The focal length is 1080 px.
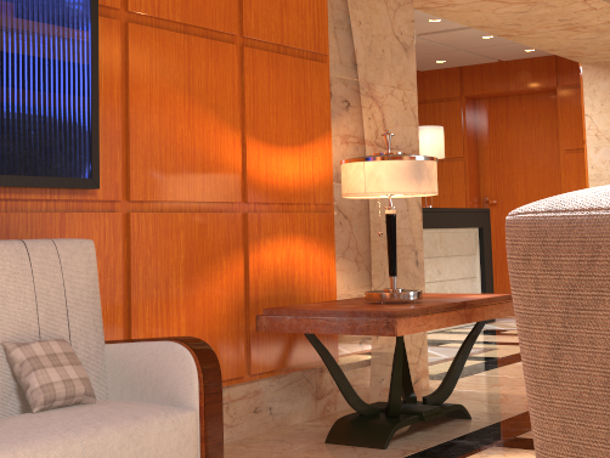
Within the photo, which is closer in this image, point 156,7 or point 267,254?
point 156,7

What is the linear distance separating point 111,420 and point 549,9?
21.3 feet

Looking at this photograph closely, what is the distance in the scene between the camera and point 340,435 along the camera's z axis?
4.94 m

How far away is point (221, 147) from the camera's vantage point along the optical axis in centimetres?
496

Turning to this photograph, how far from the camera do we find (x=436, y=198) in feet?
47.1

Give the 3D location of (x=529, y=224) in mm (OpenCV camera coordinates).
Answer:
(185, -5, 899)

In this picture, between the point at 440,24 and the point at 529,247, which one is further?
the point at 440,24

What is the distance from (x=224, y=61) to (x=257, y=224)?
79 centimetres

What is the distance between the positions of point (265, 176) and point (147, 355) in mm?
1651

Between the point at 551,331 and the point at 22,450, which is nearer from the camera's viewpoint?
the point at 551,331

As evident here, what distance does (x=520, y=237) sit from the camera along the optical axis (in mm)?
908

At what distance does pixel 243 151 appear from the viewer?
5.13 metres

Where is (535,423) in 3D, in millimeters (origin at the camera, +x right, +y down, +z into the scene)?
(193, 162, 932)

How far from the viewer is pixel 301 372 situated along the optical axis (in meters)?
5.54

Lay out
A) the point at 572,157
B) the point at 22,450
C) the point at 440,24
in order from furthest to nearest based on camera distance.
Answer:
the point at 572,157 > the point at 440,24 > the point at 22,450

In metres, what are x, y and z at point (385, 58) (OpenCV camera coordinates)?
(0.48, -1.01, 6.34)

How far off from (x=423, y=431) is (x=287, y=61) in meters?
1.92

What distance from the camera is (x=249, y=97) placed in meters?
5.15

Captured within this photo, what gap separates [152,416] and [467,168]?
11.0 metres

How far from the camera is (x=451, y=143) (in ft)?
46.6

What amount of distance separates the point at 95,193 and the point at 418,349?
2.85m

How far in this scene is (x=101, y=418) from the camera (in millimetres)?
3390

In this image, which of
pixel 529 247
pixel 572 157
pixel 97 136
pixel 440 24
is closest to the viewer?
pixel 529 247
